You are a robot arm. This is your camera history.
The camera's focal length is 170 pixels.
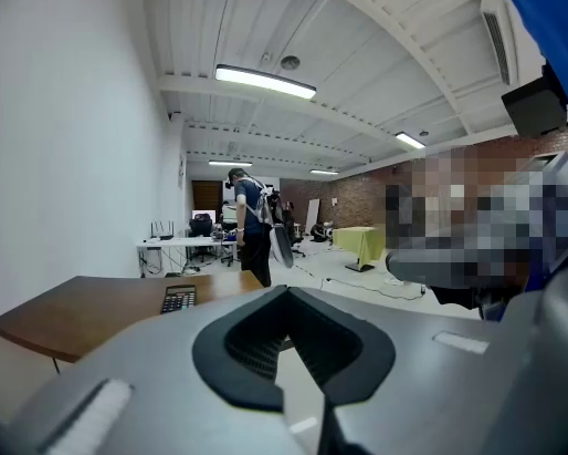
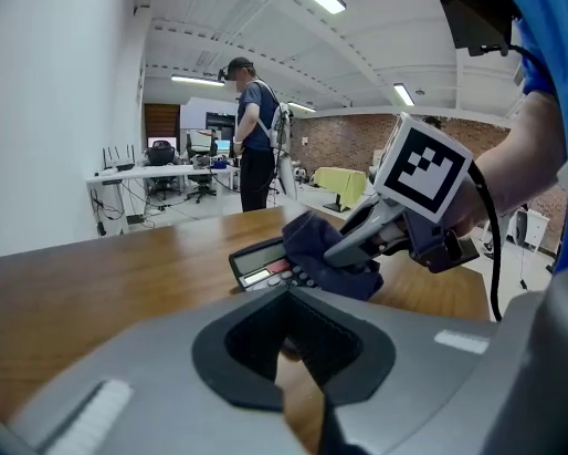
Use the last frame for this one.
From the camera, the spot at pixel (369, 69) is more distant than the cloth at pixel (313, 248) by 6.4 feet.
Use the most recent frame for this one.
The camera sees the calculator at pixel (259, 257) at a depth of 0.8 feet.
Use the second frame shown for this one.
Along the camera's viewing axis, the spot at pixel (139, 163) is 6.0 feet out.
